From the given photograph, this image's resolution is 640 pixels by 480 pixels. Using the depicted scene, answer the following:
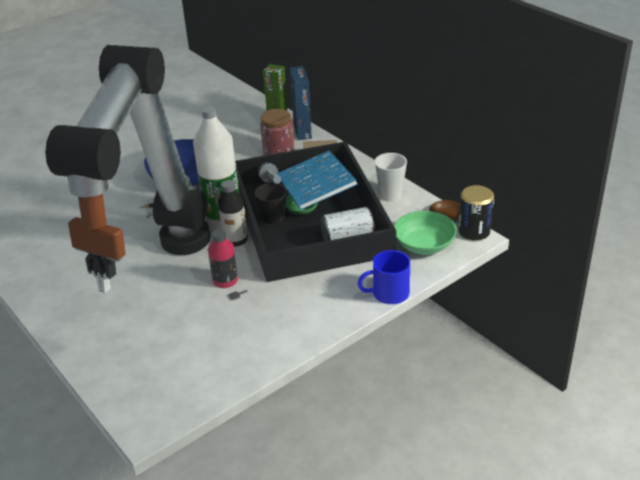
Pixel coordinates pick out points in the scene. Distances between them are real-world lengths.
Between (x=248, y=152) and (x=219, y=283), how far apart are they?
562 mm

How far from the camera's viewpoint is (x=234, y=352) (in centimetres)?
173.5

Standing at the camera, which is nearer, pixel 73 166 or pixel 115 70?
pixel 73 166

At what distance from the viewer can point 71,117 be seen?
2.537 m

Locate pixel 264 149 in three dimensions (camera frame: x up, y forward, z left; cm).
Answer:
(23.9, 228.1, 14.7)

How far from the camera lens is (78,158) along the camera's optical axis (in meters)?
1.457

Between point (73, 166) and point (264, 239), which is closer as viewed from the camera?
point (73, 166)

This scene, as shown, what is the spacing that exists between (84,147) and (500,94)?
1222 millimetres

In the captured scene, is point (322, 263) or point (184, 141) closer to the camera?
point (322, 263)

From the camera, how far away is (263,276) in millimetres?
1920

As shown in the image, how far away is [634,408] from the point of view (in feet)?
8.287

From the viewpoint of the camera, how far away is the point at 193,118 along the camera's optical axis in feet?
8.204

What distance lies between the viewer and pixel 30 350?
2829 millimetres

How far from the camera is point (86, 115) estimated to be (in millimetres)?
1519

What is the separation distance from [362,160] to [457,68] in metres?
0.380

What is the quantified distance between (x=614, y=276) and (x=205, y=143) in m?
1.710

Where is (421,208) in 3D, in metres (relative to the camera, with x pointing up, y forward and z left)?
(0.077, 2.099, -0.247)
